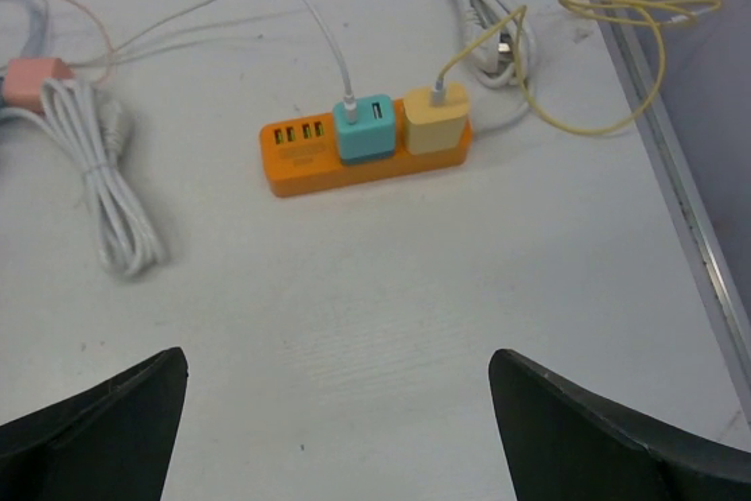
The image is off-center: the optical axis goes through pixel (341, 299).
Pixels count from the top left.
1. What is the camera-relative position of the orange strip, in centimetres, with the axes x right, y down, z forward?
[-2.8, -10.6, 39.4]
